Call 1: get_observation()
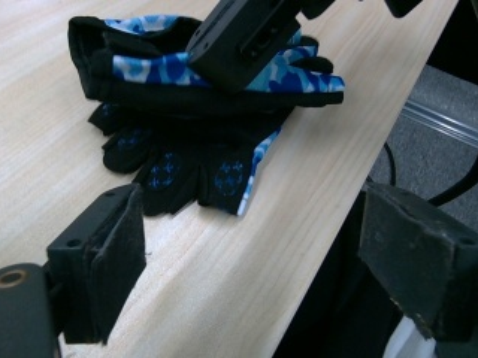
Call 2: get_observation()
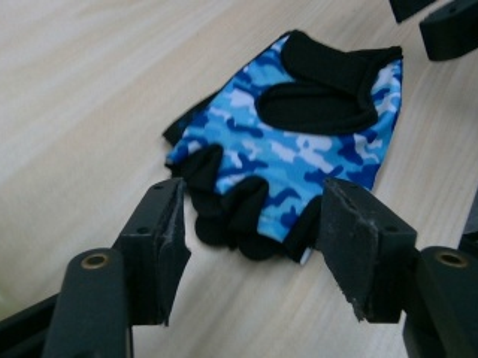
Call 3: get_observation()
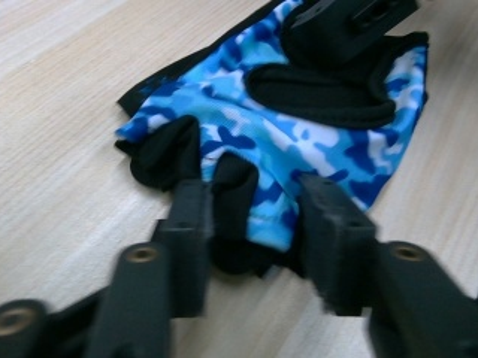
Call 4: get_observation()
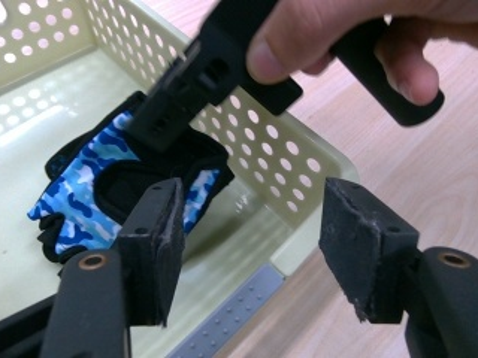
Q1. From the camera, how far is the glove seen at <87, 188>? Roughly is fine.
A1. 187mm

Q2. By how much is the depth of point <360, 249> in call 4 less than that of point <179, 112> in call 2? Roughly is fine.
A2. 100mm

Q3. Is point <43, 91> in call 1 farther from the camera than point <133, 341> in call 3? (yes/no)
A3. yes

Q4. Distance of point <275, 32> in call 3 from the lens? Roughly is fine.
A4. 135mm

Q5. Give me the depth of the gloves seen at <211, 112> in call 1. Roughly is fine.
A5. 143mm

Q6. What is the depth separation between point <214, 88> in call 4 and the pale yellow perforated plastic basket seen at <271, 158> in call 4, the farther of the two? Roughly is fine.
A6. 86mm

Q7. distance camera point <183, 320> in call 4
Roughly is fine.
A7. 193mm

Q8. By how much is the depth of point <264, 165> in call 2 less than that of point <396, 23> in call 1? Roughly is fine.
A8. 117mm

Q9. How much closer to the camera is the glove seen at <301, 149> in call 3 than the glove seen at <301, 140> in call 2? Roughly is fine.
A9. 36mm

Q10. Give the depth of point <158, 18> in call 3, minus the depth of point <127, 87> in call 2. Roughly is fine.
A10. -32mm

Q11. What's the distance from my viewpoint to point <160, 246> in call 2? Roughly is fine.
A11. 74mm

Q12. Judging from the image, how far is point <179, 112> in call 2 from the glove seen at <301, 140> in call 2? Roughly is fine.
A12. 72mm

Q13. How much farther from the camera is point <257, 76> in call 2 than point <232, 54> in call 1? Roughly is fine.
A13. 44mm

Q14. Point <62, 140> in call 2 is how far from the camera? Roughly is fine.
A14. 161mm

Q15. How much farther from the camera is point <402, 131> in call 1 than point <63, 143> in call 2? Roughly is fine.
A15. 967mm

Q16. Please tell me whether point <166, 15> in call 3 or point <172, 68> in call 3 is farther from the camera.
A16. point <166, 15> in call 3

